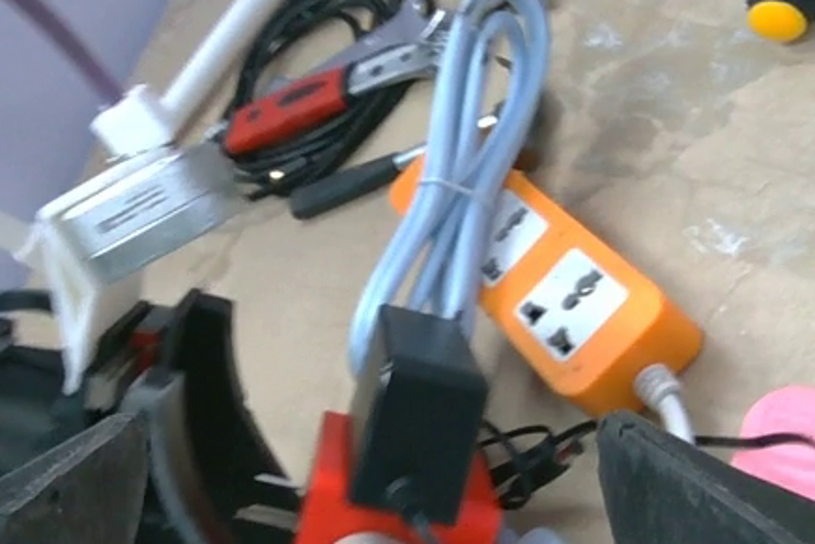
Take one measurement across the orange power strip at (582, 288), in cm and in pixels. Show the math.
Physical size: about 4.9 cm
Edges: (526, 357), (614, 250)
Size in pixels = sqrt((614 - 526)^2 + (357 - 250)^2) = 139 px
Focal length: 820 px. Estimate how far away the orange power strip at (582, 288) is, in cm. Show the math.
Distance from the camera = focal length * physical size / size in pixels = 820 * 4.9 / 139 = 28.9 cm
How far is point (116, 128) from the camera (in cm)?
24.0
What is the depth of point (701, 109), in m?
0.33
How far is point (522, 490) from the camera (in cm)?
29.1
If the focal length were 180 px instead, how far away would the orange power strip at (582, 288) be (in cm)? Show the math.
Distance from the camera = focal length * physical size / size in pixels = 180 * 4.9 / 139 = 6.3 cm
